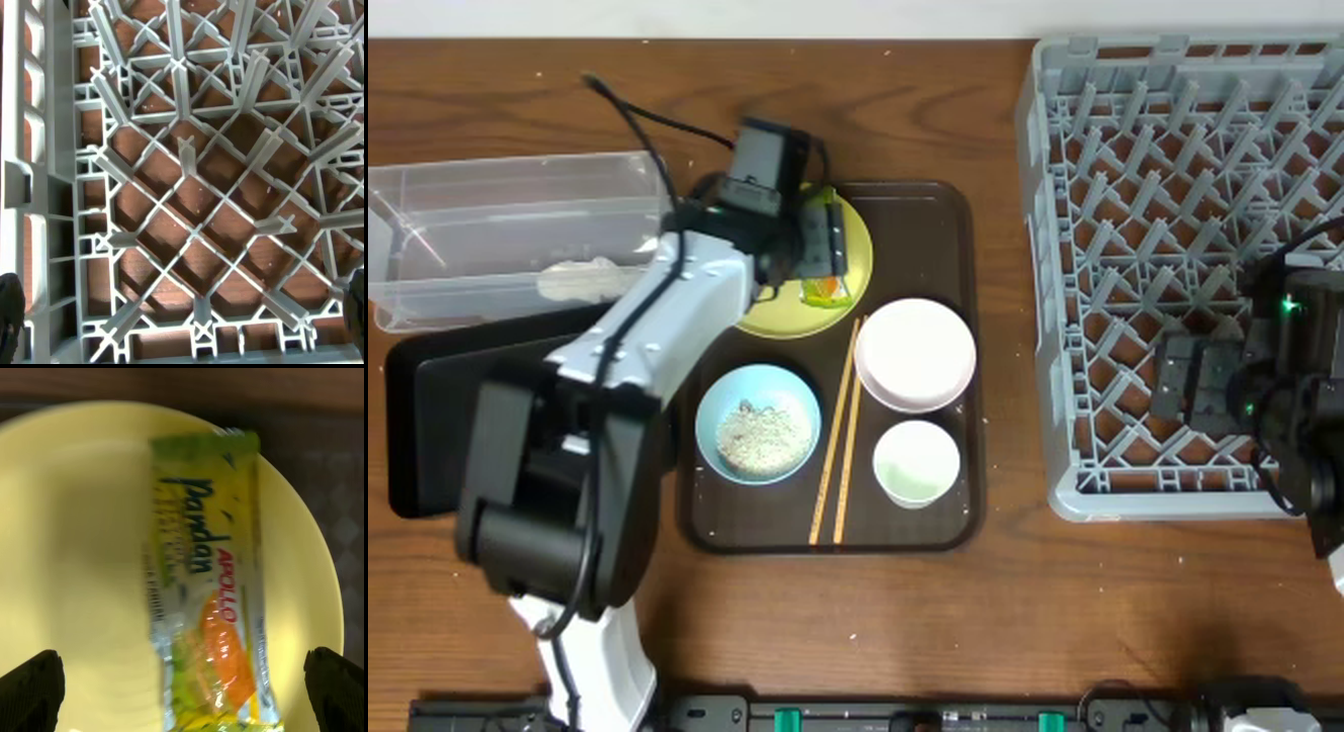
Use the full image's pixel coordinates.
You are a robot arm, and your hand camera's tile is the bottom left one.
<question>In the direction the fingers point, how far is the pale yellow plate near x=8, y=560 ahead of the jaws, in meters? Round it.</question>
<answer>0.05 m</answer>
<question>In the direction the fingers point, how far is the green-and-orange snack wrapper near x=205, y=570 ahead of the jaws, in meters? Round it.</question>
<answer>0.04 m</answer>
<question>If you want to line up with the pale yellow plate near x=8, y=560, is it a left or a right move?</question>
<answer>left</answer>
